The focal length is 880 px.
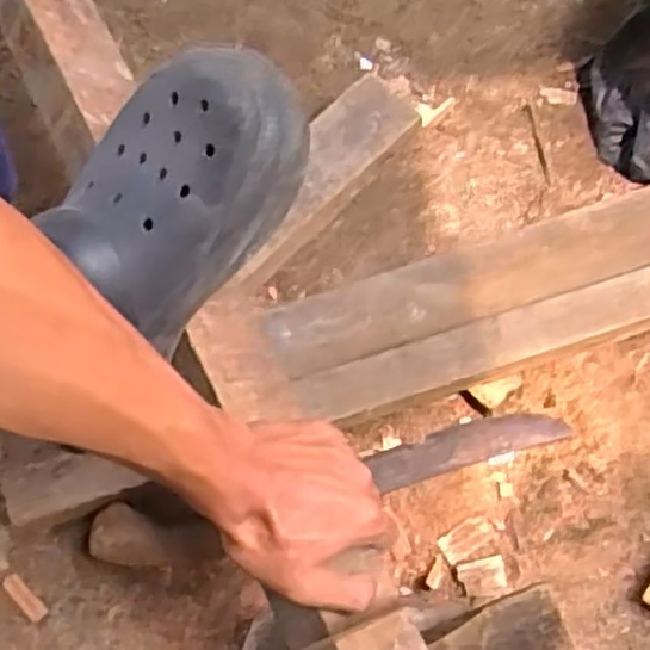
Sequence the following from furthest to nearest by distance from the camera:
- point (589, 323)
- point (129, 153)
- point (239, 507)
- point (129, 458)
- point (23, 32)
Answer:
point (23, 32), point (589, 323), point (129, 153), point (239, 507), point (129, 458)

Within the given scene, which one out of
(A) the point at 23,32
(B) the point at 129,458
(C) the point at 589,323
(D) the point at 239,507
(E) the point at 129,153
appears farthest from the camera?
(A) the point at 23,32

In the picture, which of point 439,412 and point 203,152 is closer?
point 203,152

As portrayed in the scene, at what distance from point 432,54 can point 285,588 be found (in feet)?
1.628

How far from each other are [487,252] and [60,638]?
0.432 meters

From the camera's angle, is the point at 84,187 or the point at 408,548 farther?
the point at 408,548

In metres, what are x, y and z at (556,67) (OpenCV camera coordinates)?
(0.195, -0.217, 0.742)

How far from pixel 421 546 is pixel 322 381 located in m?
0.144

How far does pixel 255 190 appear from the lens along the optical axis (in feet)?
1.644

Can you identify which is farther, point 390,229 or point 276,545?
point 390,229

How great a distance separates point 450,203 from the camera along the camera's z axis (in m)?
0.725

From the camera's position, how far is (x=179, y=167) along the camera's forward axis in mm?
502

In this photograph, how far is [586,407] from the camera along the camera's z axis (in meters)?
0.681

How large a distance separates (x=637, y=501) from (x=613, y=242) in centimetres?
20.0

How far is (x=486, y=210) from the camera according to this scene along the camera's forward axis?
72.3 centimetres

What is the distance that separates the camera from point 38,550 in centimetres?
68.2

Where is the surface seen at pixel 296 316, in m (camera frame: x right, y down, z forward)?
(-0.021, -0.006, 0.671)

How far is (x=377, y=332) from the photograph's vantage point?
653 millimetres

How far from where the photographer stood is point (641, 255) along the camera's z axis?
64.8 centimetres

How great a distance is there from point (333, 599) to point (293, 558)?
1.23 inches

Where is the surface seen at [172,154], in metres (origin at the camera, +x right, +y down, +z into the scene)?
(-0.085, -0.096, 0.506)

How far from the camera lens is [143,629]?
65.7 centimetres

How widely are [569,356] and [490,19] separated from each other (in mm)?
298
